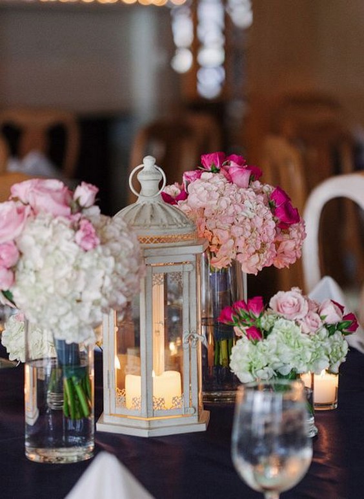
Give the depth of the glass cylinder vase at pixel <218, 332> relative to the camera. Use m.
Answer: Close to 2.34 meters.
Give the depth of the wine glass bowl at pixel <272, 435> relative to the camera. Use m.
Answer: Close to 1.68 meters.
Give the depth of the white metal lantern at pixel <156, 325> relative to the camera. Use m.
Answer: Close to 2.16 meters.
Give the depth of the spot at <148, 198> relative to the camera. Use m.
Answer: Close to 2.20 meters.
Give the depth of the pink and white floral arrangement at pixel <239, 214> relative to the camera. Use m.
Answer: Close to 2.25 meters.
Give the depth of the glass votive holder at pixel <325, 390> relative to the camera. Use m.
Answer: Close to 2.29 meters.
